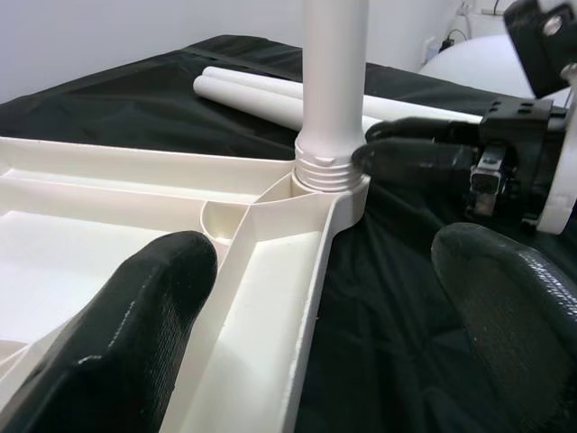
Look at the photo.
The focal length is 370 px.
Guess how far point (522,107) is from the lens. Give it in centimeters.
About 20.1 cm.
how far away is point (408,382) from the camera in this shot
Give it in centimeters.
Maybe 18.1 cm.
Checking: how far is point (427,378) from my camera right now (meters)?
That's 0.183 m.
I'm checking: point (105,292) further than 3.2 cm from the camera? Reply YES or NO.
YES
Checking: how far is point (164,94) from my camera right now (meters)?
Roughly 0.449 m.
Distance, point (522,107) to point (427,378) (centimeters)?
Just about 15.2 cm.
